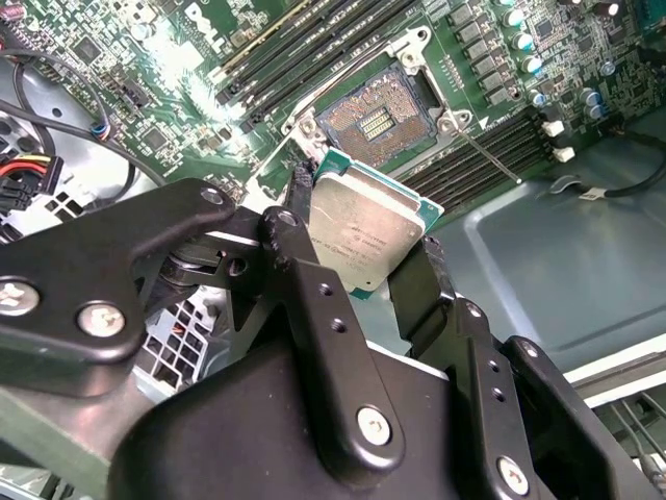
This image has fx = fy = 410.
The range from the camera to the cpu near column 366, row 232 is 145 mm.
From the viewpoint of this photo, the surface at column 530, row 348 is 107 mm away.
The estimated distance from the surface at column 530, row 348 to the cpu near column 366, row 232 is 63 mm.
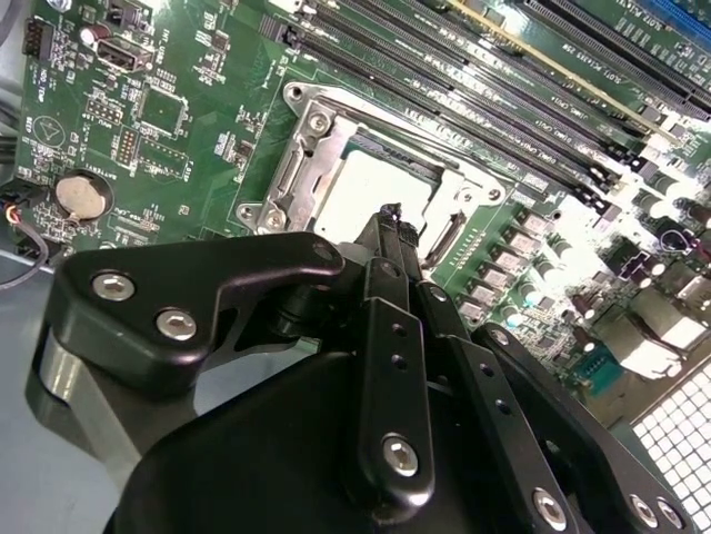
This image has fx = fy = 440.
The range from the camera to the surface at column 252, row 73 is 167 mm.
From the viewpoint of this photo, the cpu cover near column 298, row 167 is 180 mm away.
The estimated distance from the cpu cover near column 298, row 167 to the surface at column 639, row 352 is 176 mm.
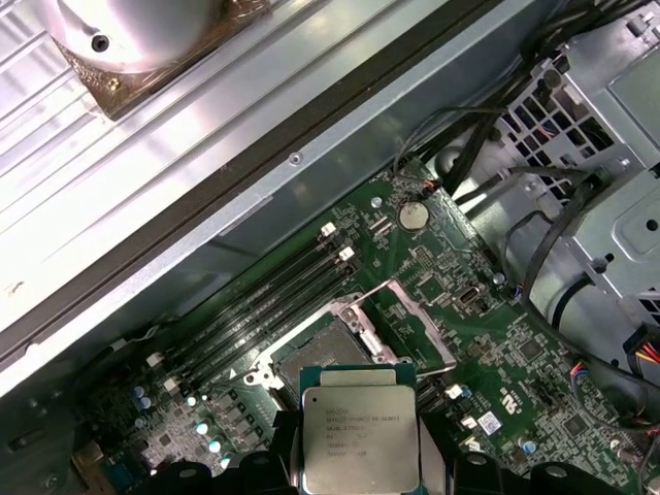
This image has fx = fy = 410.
The range from the camera to the open cpu cover near column 414, row 324 is 285 mm.
From the viewpoint of this photo, the surface at column 349, row 465 is 139 mm away.
The estimated distance from the open cpu cover near column 414, row 324 to the surface at column 86, row 446 is 232 mm.
